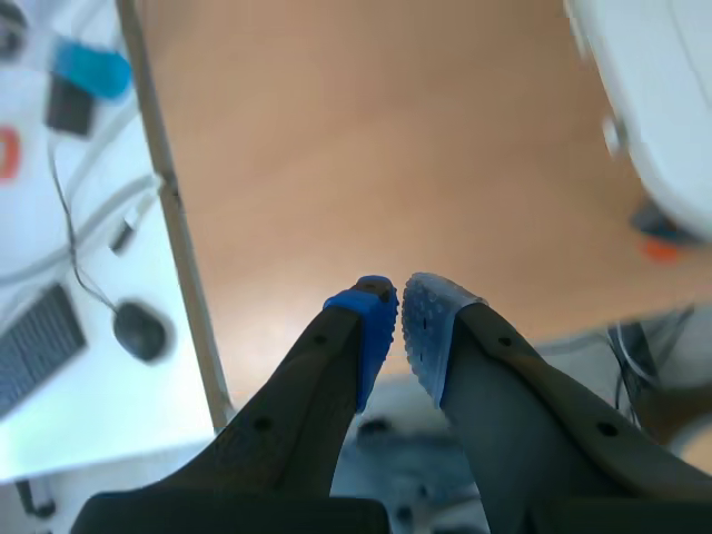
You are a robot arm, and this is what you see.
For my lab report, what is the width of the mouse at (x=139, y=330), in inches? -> ~2.3 inches
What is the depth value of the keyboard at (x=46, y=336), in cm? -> ~67.7 centimetres
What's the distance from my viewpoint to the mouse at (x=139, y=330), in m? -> ~0.574 metres
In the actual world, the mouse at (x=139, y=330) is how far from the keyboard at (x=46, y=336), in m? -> ~0.226 metres
